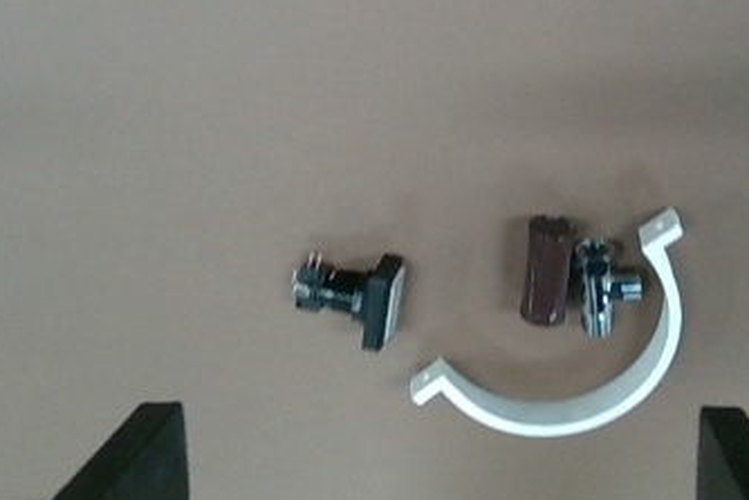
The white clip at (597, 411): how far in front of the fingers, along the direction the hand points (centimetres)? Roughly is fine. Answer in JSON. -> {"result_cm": 38}
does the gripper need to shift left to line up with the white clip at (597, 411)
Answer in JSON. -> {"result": false}
